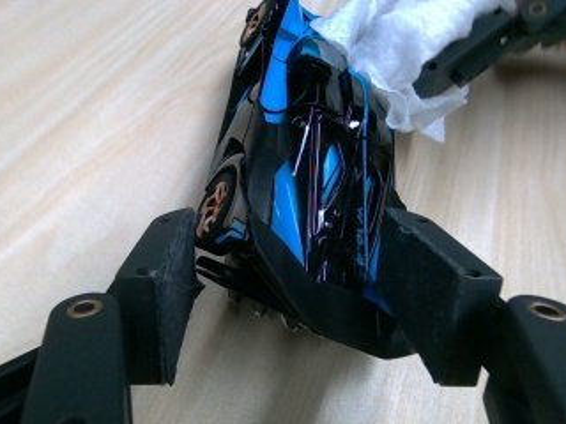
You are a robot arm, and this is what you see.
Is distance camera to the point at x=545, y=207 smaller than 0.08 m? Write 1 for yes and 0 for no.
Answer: 0
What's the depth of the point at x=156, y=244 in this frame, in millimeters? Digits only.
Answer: 77
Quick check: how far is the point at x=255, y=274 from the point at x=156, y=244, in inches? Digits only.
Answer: 0.9
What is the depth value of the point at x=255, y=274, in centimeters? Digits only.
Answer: 8.4
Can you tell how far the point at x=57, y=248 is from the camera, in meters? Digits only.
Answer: 0.126
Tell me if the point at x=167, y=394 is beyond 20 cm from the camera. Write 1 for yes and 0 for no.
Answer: 0
